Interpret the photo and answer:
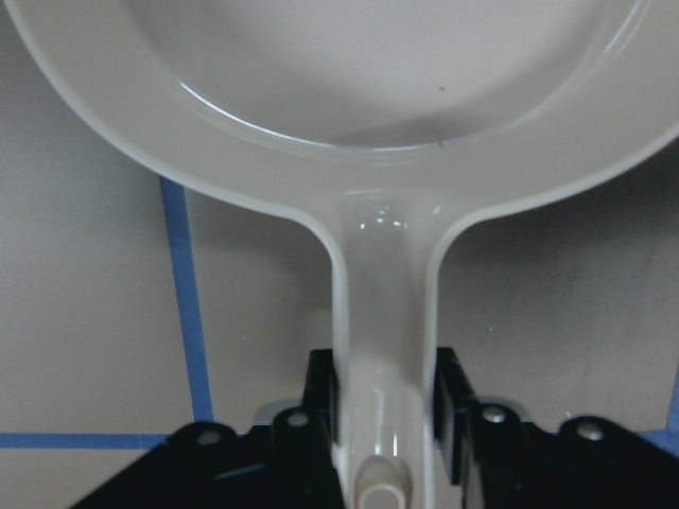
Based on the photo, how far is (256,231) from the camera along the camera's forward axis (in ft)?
0.730

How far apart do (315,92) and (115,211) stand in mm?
105

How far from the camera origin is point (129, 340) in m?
0.241

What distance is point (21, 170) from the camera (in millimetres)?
214

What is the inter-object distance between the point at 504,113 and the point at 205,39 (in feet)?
0.381

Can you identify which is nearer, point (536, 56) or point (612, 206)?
point (536, 56)

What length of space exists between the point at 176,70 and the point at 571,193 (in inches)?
5.69

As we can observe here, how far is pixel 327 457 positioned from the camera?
0.089 metres

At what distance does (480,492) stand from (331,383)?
56mm

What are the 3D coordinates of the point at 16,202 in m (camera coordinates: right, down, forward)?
(-0.147, -0.023, 0.219)

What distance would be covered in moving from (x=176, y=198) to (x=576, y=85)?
16.8 centimetres

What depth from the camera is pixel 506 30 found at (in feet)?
0.600

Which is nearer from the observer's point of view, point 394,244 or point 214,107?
point 394,244

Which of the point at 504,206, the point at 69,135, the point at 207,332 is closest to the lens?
the point at 504,206

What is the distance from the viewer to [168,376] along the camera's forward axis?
0.248 m

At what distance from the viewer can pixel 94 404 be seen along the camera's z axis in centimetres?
25.4

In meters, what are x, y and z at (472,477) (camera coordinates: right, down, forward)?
(0.025, 0.045, 0.099)

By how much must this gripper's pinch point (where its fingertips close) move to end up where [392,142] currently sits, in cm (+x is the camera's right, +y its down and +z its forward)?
(0.6, -8.3, 3.7)

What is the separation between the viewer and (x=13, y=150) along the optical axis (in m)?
0.211

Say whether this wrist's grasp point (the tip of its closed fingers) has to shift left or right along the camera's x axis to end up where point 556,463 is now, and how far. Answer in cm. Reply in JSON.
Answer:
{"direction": "right", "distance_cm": 2.9}

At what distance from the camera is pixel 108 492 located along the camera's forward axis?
0.086 metres

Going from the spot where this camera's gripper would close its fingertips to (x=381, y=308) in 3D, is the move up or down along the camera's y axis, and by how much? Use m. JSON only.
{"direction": "up", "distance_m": 0.022}

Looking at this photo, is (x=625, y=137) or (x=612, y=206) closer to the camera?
(x=625, y=137)

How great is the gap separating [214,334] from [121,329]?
0.148 ft

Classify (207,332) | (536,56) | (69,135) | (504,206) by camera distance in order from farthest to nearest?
(207,332) > (69,135) > (536,56) > (504,206)

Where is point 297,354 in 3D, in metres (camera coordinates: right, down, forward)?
(-0.025, 0.050, 0.243)

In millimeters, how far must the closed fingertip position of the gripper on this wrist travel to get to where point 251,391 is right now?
114
